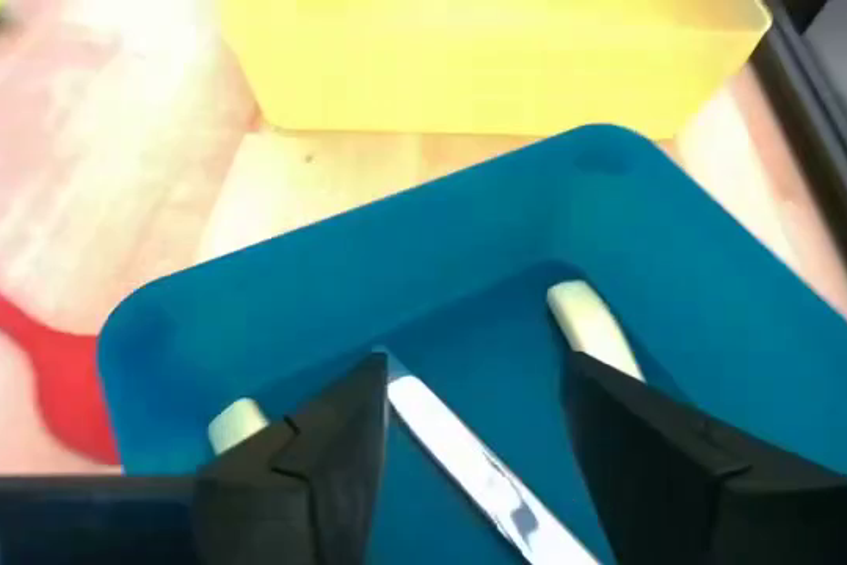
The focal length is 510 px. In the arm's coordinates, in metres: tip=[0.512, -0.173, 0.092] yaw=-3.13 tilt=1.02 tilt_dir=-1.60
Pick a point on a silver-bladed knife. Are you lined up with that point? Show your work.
Silver-bladed knife: pixel (461, 457)
Going straight down, the gripper lands at: (439, 491)
Gap right in the image: about 0.008 m
Gap up in the image: about 0.010 m
Image right, in the arm's axes = (cos(yaw), sin(yaw)) = (cos(-3.13), sin(-3.13)) = (-1.000, -0.012)
Image up, in the arm's axes = (-sin(yaw), cos(yaw)) = (0.012, -1.000)
Move = gap right * image right + gap up * image up = 0.008 * (-1.000, -0.012) + 0.010 * (0.012, -1.000) = (-0.008, -0.010) m
Goal = tip + move = (0.512, -0.173) + (-0.008, -0.010) = (0.504, -0.183) m
Length of the move = sqrt((-0.008)^2 + (-0.010)^2) = 0.013 m
Lined up (within 0.02 m)? 0.013 < 0.02, so yes
